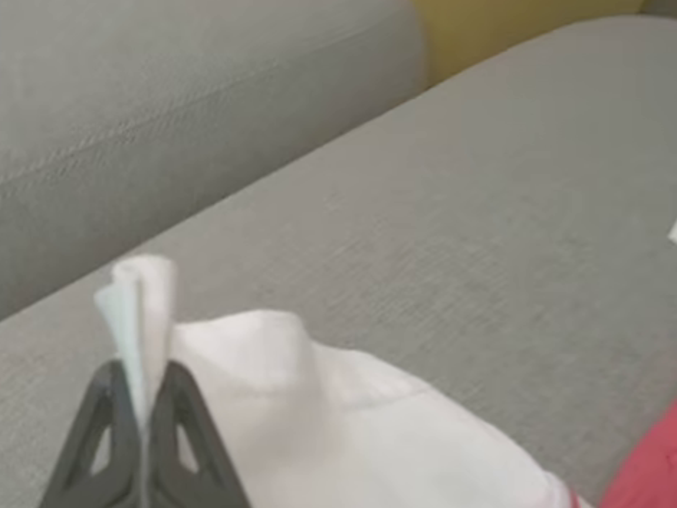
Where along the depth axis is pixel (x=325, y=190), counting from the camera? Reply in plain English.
Relative to the camera, pixel (x=325, y=190) sits at a depth of 34.0 centimetres.
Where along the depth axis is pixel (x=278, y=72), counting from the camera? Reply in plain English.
Relative to the camera, pixel (x=278, y=72) sits at a depth of 48.4 centimetres.
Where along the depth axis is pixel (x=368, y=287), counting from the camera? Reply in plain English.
Relative to the camera, pixel (x=368, y=287) sits at a depth of 28.4 centimetres.
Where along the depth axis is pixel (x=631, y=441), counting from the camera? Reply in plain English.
Relative to the camera, pixel (x=631, y=441) sits at a depth of 25.0 centimetres.
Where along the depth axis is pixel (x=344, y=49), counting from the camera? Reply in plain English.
Relative to the camera, pixel (x=344, y=49) sits at a depth of 53.5 centimetres.
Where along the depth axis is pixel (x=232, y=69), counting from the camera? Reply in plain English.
Relative to the camera, pixel (x=232, y=69) sits at a depth of 45.8 centimetres.
